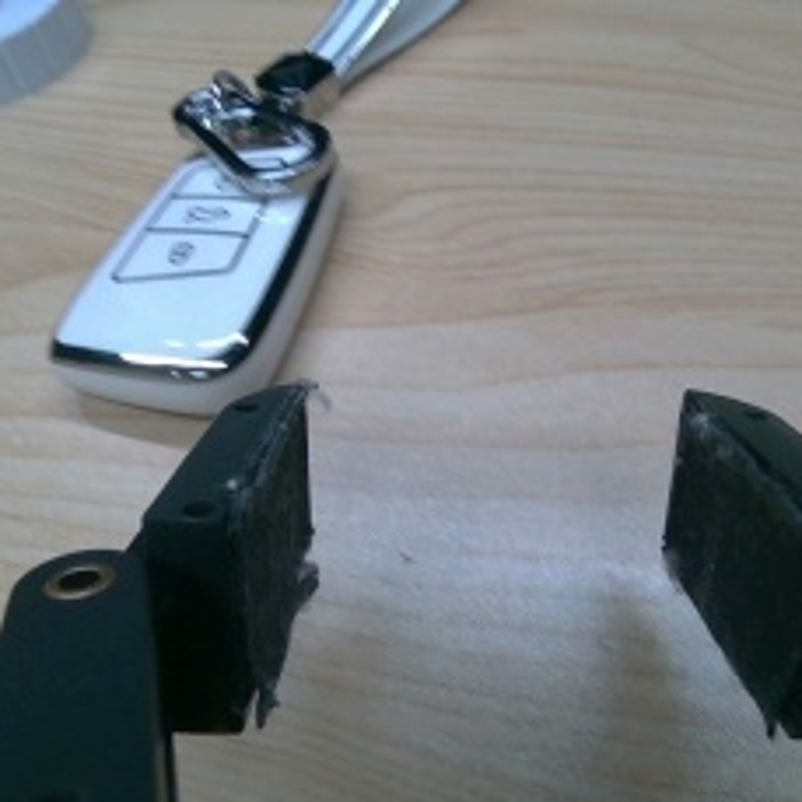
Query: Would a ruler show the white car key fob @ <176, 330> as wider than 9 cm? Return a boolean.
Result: False
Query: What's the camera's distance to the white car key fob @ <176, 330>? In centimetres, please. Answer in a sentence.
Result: In this image, the depth of the white car key fob @ <176, 330> is roughly 13.2 cm.
